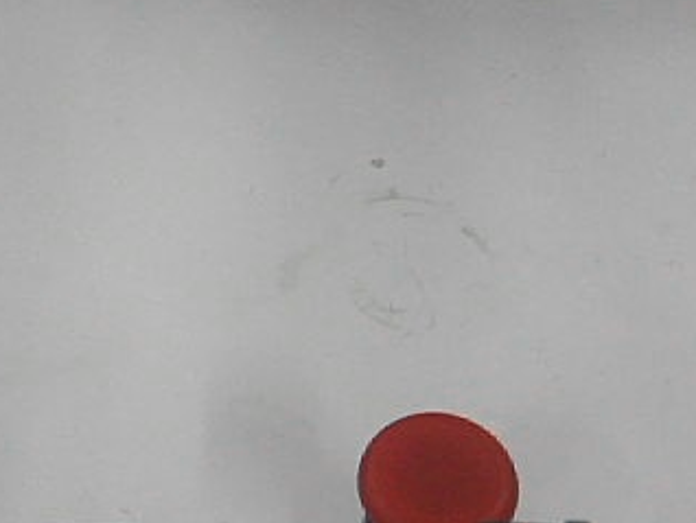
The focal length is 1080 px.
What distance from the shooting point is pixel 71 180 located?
41.0cm

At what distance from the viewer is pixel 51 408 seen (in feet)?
1.136

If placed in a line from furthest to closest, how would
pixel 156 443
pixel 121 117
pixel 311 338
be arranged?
pixel 121 117 > pixel 311 338 > pixel 156 443

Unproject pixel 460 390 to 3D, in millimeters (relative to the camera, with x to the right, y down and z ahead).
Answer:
(38, 43, 361)

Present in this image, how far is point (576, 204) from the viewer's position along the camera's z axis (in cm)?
41.7

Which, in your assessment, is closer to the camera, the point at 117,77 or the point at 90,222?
the point at 90,222

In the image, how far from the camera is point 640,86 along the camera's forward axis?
1.523 feet

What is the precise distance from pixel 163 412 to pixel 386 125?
0.516 ft

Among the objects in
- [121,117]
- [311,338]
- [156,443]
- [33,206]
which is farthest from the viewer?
[121,117]

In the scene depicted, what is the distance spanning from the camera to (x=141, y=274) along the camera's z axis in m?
0.383

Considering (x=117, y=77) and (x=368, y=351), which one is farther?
(x=117, y=77)

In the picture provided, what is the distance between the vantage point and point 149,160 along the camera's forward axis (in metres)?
0.419

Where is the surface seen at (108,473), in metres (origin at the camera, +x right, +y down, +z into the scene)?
(-0.075, 0.066, 0.333)

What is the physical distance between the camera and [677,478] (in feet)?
1.136

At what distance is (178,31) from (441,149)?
0.129 meters

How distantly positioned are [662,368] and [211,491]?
0.521 feet

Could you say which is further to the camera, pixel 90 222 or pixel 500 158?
pixel 500 158

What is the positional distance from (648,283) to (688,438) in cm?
6.3

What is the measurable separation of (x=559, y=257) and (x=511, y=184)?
0.126 ft

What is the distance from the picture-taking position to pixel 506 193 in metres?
0.419

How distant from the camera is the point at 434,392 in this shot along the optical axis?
359mm

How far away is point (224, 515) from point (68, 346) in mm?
83

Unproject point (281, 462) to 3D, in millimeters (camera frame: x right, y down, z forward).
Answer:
(-21, 64, 339)
